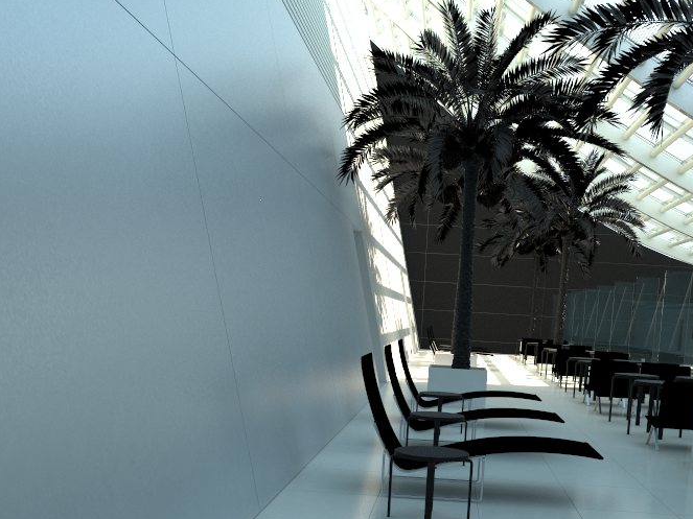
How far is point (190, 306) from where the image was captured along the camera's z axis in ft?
19.4

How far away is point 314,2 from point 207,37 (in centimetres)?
1072

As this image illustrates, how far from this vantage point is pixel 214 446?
577cm

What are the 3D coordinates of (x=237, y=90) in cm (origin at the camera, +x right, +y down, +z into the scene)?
(-98, -152, 893)

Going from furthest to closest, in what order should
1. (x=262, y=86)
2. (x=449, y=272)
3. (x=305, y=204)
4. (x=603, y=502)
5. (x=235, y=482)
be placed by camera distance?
1. (x=449, y=272)
2. (x=305, y=204)
3. (x=262, y=86)
4. (x=603, y=502)
5. (x=235, y=482)

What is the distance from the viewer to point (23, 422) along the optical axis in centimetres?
341

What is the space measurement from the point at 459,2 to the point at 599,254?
15.5 metres

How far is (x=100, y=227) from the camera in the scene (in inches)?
183

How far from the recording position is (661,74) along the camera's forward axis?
9.05m

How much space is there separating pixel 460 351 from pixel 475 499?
27.9 feet

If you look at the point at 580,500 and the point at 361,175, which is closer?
the point at 580,500

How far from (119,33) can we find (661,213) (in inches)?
1188

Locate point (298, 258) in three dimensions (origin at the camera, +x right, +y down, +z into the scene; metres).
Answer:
(-0.54, 0.00, 10.63)

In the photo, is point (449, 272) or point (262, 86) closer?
point (262, 86)

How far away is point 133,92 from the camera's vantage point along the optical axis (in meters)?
5.67

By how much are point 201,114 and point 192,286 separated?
1.74 meters

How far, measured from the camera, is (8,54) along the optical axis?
407 centimetres

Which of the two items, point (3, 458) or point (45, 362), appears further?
point (45, 362)

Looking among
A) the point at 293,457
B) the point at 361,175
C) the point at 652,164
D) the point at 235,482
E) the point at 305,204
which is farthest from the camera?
the point at 652,164

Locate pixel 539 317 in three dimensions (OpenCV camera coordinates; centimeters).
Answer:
(848, 251, 3981)

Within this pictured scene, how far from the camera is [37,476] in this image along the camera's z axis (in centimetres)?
341

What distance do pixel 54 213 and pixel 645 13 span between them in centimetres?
784

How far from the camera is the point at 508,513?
689cm
